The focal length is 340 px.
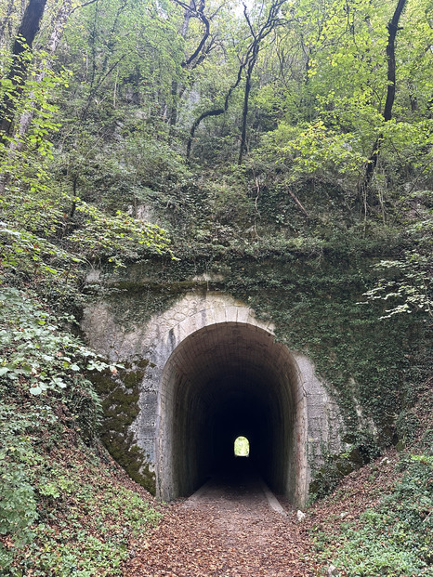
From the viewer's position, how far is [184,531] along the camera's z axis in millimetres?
6102

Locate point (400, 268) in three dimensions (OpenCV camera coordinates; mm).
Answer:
(4355, -461, 8008)

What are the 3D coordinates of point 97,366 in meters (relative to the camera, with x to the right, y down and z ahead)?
(-1.13, 0.74, 3.22)

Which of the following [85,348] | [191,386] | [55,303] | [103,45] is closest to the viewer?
[85,348]

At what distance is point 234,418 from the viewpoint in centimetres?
2191

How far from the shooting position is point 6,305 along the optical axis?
3740 millimetres

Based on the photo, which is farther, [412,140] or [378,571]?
[412,140]

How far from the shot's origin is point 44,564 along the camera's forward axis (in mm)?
3441

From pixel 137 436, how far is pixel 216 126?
13298 mm

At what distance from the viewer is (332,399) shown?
784cm

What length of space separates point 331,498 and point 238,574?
9.98 feet

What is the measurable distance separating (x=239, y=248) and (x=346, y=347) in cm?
372

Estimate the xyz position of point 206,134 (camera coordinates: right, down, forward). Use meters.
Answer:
(-0.44, -6.89, 15.14)

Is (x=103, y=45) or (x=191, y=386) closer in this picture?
(x=191, y=386)

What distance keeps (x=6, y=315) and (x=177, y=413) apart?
728 cm

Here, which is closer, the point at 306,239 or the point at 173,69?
the point at 306,239

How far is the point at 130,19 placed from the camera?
44.7ft

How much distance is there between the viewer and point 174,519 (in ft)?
21.9

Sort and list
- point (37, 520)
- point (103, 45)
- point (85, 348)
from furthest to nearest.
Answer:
point (103, 45), point (37, 520), point (85, 348)

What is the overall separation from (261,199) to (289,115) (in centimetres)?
598

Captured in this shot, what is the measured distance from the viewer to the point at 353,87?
10.8m

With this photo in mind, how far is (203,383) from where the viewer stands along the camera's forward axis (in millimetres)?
12523

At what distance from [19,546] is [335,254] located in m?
8.52
